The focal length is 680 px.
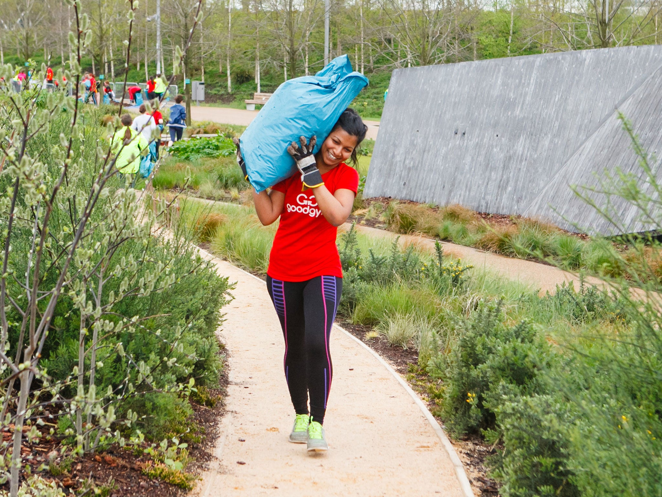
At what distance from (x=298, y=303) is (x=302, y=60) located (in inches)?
1825

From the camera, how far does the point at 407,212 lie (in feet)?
35.2

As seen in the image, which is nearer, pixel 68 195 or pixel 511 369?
pixel 68 195

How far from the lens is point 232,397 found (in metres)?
4.26

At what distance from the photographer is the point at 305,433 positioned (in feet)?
11.5

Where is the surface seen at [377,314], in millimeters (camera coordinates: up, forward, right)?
(-576, 5992, 405)

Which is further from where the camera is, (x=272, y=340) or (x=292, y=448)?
(x=272, y=340)

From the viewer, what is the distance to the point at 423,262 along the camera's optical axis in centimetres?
695

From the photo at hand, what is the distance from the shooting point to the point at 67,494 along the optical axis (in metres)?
2.60

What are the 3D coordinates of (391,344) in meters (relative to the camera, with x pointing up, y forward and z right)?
(-0.79, 5.61, 0.50)

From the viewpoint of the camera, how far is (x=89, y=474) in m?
2.77

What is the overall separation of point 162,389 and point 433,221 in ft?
26.4

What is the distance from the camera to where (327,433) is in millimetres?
3742

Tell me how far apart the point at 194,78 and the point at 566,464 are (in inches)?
2243

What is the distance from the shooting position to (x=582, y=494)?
2262mm

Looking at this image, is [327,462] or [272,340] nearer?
[327,462]

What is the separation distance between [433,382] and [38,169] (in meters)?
3.43

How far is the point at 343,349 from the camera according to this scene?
5254 mm

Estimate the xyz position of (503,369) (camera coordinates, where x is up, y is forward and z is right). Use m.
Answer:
(-0.65, 3.66, 0.93)

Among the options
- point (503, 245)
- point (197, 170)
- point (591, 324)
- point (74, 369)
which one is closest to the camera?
point (74, 369)

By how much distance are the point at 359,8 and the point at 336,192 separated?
36.5 m

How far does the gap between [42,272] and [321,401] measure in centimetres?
157

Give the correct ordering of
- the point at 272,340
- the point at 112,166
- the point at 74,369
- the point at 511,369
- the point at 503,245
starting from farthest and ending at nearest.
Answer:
the point at 503,245 → the point at 272,340 → the point at 511,369 → the point at 74,369 → the point at 112,166
